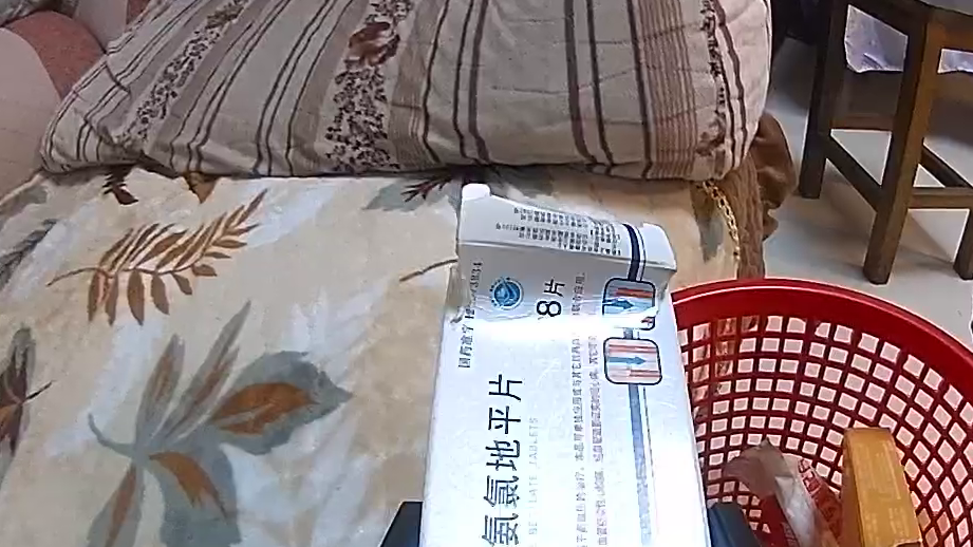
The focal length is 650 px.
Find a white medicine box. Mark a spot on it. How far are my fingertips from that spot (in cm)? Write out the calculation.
Where the fingertips would meet: pixel (571, 521), depth: about 13.1 cm
White medicine box: pixel (566, 546), depth: about 10.7 cm
Forward = object depth - fingertip depth = 10.7 - 13.1 = -2.4 cm
Right of the fingertips: about -0.1 cm
Down from the fingertips: about -0.2 cm
Total distance = sqrt(forward^2 + right^2 + down^2) = sqrt((-2.4)^2 + (-0.1)^2 + (-0.2)^2) = 2.4 cm
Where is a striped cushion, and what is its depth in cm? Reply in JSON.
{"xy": [471, 18], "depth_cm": 40.2}
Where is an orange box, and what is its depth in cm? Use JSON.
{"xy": [878, 493], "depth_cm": 25.6}
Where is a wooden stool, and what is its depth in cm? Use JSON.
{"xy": [925, 113], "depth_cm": 82.6}
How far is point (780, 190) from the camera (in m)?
0.520
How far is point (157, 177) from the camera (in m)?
0.479
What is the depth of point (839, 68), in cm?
106.5
